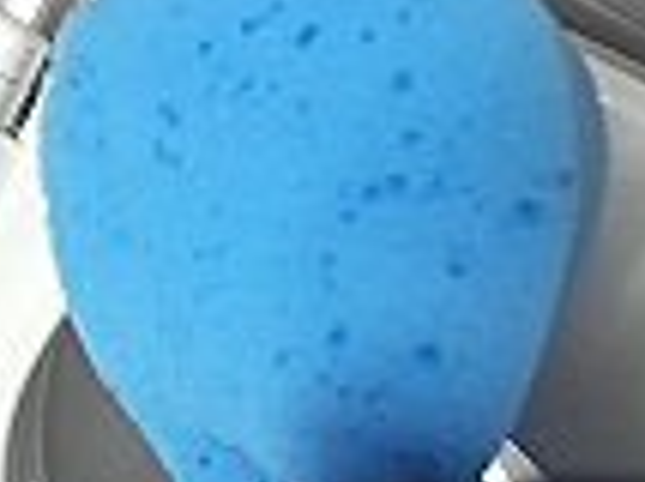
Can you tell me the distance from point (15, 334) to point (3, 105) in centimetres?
9.7

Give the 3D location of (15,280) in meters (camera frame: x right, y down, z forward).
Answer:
(-0.130, 0.017, 0.208)

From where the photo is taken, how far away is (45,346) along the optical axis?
0.701 ft

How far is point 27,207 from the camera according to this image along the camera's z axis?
0.203 m

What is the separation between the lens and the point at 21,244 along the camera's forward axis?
0.206 meters

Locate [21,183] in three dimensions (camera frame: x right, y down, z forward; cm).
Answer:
(-12.4, -2.4, 20.3)

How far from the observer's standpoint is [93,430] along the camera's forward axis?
0.295 meters

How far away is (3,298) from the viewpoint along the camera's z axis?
21.1 centimetres

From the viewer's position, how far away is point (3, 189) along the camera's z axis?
20.4 centimetres

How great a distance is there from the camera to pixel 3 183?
0.669 ft

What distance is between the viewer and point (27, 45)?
0.619ft

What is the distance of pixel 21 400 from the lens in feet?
0.725

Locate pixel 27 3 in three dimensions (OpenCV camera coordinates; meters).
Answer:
(-0.113, -0.091, 0.186)
